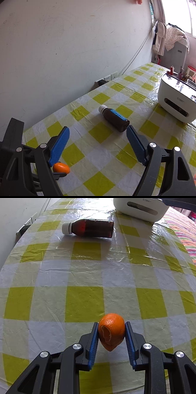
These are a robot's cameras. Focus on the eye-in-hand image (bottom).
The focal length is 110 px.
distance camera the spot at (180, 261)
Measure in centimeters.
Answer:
24.6 centimeters
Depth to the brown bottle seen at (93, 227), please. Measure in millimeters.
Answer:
198 millimeters
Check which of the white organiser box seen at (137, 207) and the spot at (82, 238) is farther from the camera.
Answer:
The white organiser box seen at (137, 207)
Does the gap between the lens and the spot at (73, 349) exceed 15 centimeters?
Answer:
No
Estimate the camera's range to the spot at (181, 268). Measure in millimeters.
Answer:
231 millimeters
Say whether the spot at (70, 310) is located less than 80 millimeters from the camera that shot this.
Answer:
No
